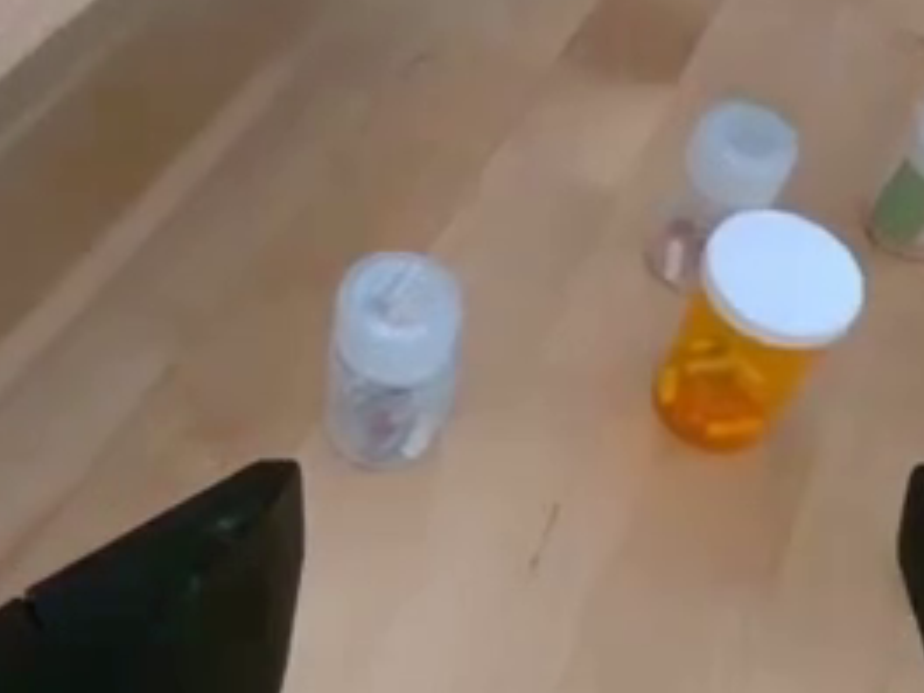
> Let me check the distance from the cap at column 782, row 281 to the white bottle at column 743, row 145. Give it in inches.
Somewhere around 2.4 inches.
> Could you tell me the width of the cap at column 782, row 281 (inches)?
I'd estimate 1.8 inches.
